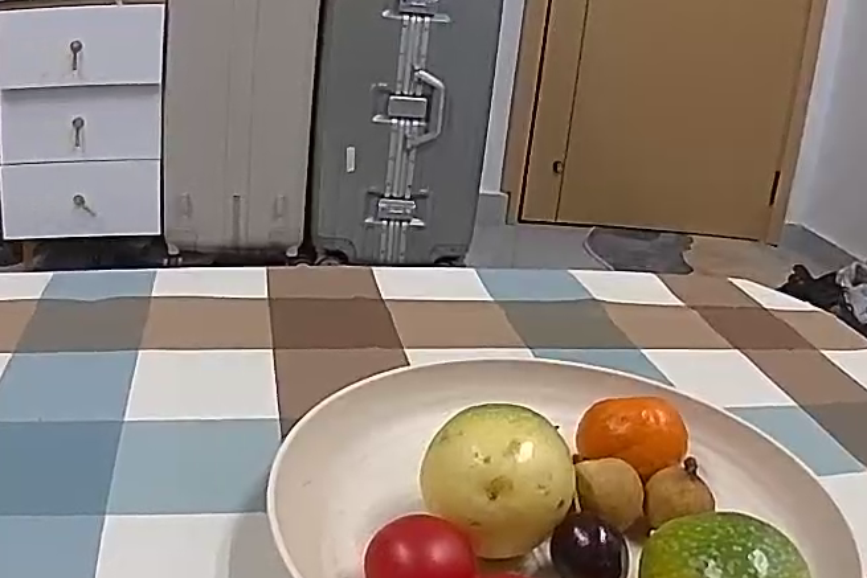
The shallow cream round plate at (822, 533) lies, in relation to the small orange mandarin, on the right side of it in the image.
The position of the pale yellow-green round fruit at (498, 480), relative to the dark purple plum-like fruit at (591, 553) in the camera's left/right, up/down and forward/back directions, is 2.9 cm to the left, 2.3 cm up and 0.6 cm back.
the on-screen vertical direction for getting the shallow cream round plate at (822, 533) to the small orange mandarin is up
